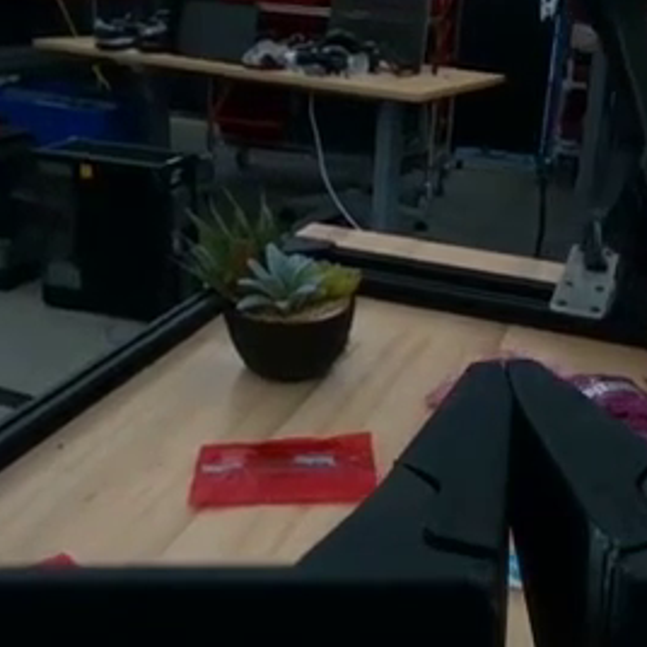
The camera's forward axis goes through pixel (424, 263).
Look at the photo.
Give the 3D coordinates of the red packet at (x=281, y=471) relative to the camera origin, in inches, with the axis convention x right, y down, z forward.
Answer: [-3.5, 5.1, 19.1]
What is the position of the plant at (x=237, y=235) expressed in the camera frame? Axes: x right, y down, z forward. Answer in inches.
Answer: [-5.4, -0.8, 22.9]
